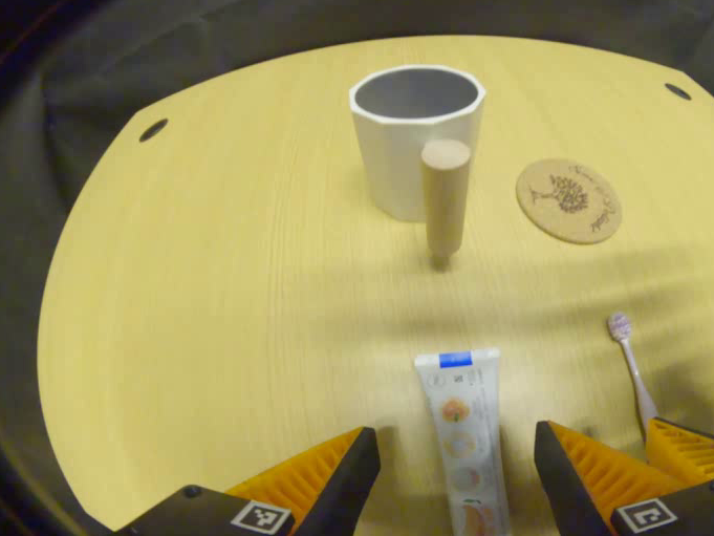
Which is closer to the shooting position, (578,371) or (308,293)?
(578,371)

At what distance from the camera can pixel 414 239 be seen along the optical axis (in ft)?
0.761

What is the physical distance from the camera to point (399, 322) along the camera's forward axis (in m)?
0.204

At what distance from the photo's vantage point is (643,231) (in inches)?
7.85

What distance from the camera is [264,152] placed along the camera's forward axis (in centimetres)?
31.7

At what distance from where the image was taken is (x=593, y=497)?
58 millimetres

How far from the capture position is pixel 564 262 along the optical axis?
0.658 feet

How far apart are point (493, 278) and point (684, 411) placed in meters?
0.183

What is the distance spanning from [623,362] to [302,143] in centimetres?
34.6

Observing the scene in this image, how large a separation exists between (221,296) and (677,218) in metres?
0.399

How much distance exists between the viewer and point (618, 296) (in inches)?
7.05

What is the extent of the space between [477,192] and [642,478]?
0.784ft

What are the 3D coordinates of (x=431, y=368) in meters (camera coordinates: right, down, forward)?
(0.040, 0.065, 0.180)

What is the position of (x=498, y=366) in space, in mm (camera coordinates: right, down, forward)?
(81, 67, 177)

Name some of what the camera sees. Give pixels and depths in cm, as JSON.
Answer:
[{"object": "toothpaste tube", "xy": [466, 461], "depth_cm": 14.8}, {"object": "white cup", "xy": [414, 141], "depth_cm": 17.1}, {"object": "wooden desktop", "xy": [209, 325], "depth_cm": 23.1}]

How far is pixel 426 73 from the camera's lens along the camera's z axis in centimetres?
19.1
